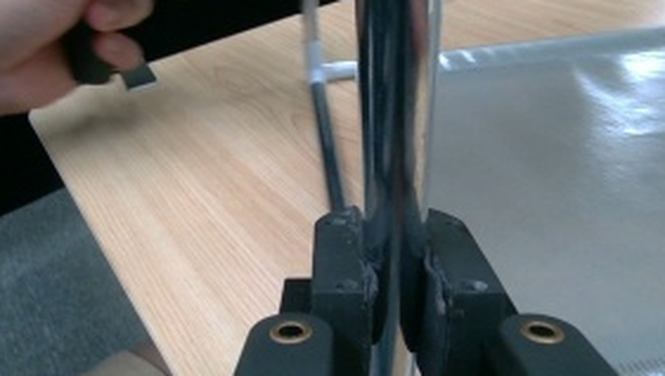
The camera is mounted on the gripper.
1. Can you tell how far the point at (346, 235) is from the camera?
9.1 centimetres, roughly.
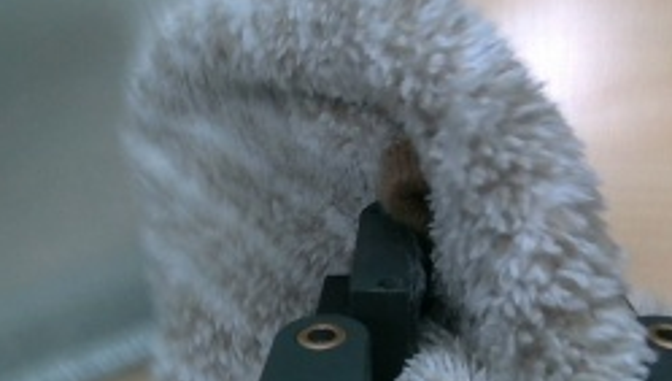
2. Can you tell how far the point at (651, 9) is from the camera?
22.5 centimetres, roughly.
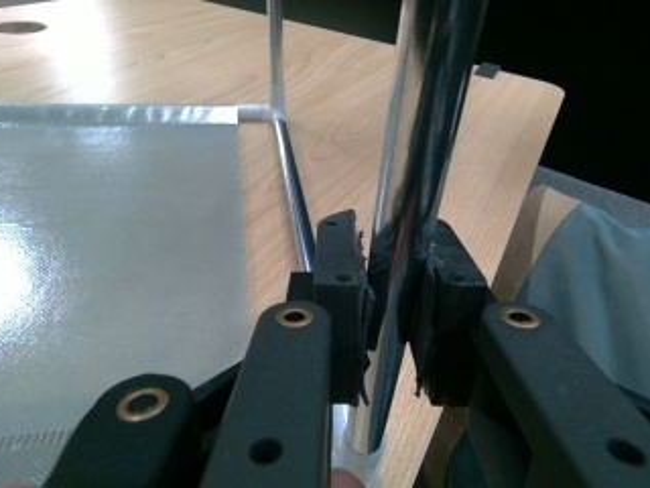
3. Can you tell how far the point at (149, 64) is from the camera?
40.3 centimetres, roughly.
